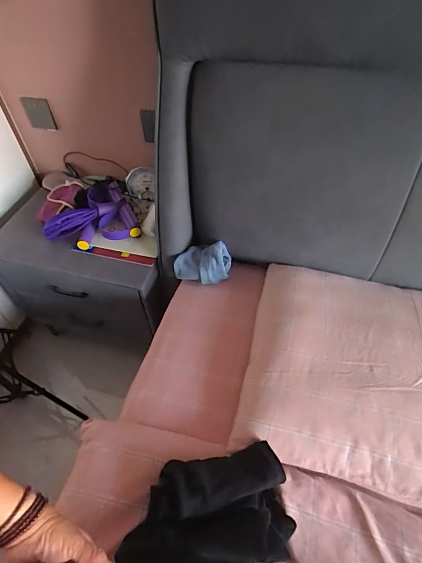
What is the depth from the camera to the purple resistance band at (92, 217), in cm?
104.7
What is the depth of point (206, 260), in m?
0.829
